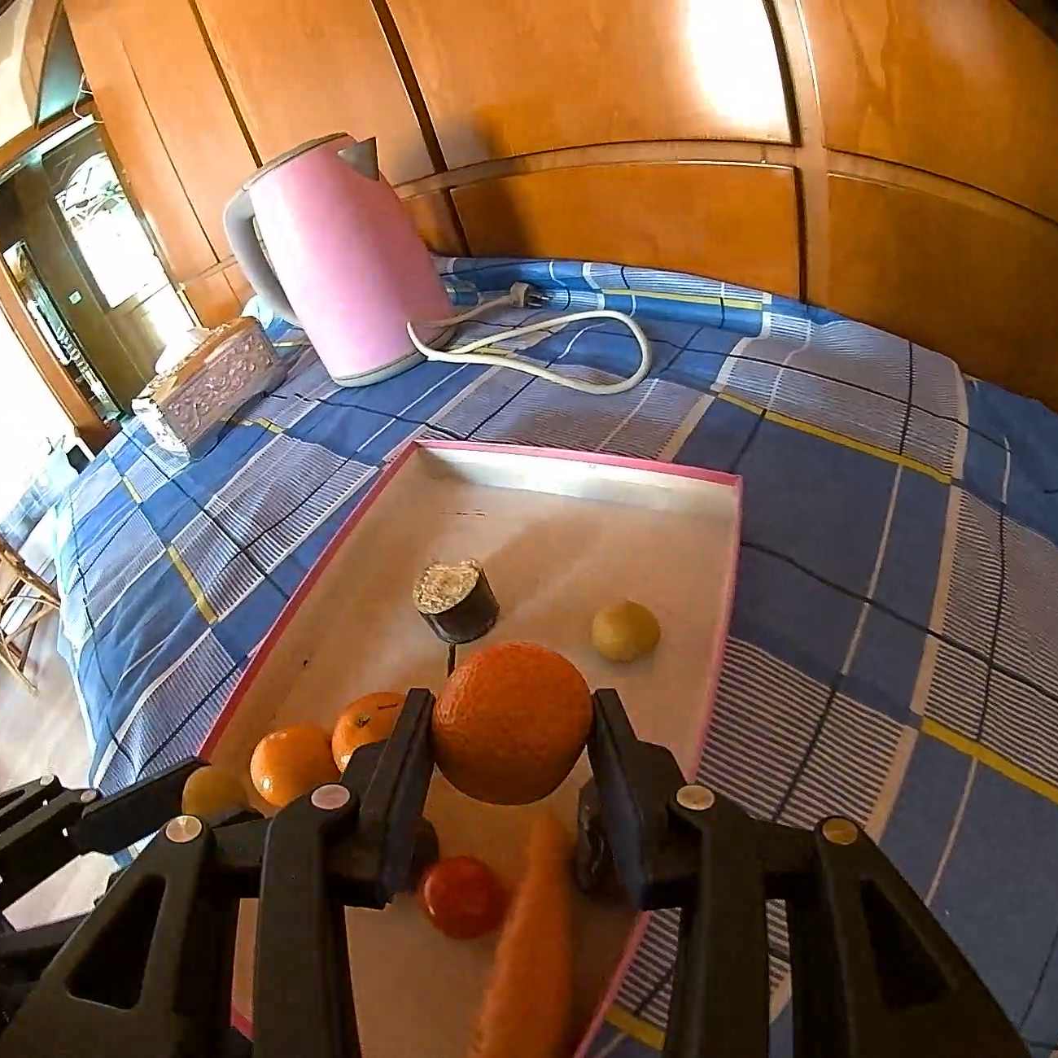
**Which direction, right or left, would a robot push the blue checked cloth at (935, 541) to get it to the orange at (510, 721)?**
left

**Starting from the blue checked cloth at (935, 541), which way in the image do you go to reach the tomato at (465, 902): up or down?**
down

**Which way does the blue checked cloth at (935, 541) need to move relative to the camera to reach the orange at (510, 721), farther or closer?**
closer

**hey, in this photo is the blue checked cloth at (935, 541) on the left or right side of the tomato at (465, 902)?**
right

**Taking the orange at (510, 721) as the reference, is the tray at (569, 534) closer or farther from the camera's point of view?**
farther

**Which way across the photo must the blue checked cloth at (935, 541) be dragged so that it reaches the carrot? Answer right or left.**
left

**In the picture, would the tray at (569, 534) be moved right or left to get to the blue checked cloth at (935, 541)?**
right

